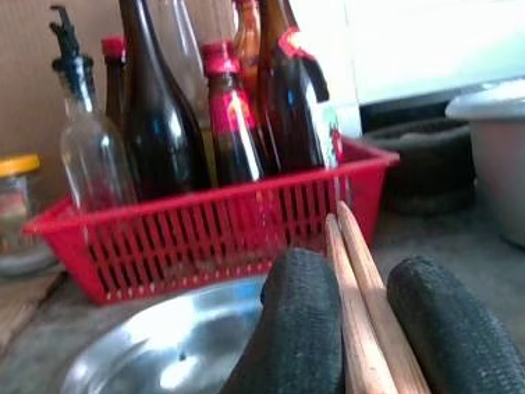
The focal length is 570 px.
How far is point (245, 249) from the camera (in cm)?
47.9
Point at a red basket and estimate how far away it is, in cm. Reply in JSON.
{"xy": [166, 245], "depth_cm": 46.1}
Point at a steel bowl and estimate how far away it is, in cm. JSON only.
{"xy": [176, 351], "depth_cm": 30.0}
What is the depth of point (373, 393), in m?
0.062
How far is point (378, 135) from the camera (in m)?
0.673
